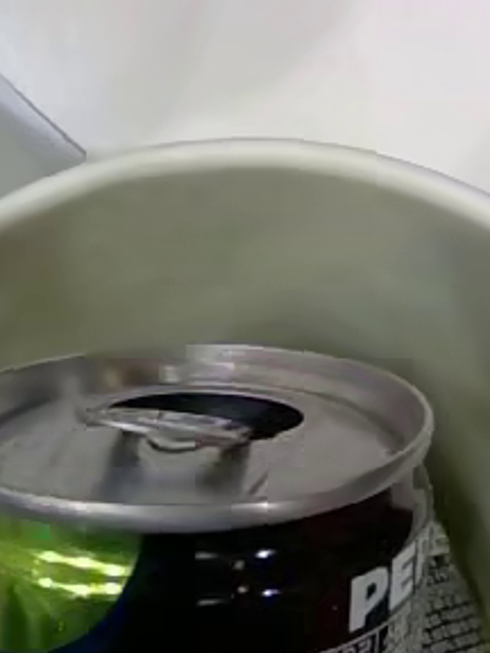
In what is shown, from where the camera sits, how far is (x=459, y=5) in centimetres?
44.0

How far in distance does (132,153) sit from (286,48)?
26.7 centimetres

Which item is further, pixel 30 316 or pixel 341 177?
pixel 30 316

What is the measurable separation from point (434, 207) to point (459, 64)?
0.267 m

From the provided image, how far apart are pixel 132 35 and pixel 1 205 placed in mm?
275

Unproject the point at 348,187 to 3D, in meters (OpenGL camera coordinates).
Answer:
(0.021, 0.028, -0.192)

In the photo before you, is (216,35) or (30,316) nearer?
(30,316)

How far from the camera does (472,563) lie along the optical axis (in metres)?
0.289

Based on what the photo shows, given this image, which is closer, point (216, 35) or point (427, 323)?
point (427, 323)

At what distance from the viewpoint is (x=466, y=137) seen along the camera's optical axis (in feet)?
1.389

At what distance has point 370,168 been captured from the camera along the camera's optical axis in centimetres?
18.7

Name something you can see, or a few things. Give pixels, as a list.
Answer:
- can (198,615)

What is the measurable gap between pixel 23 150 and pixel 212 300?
217 millimetres

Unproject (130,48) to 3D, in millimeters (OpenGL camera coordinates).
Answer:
(-55, 130, -437)

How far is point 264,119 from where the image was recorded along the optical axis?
1.405ft

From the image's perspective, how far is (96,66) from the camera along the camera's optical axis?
17.15 inches

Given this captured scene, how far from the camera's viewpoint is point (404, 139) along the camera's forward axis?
1.391 ft

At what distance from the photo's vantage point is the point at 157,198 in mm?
197
